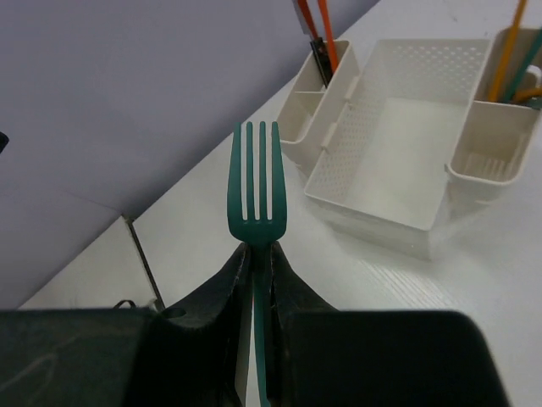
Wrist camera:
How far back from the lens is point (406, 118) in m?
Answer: 0.42
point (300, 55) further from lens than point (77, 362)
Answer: Yes.
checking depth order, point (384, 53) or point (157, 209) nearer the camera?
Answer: point (384, 53)
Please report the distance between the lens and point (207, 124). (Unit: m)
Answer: 0.55
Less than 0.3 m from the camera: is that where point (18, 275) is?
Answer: No.
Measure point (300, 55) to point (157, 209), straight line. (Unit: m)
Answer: 0.35
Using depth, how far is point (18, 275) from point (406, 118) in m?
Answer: 0.65
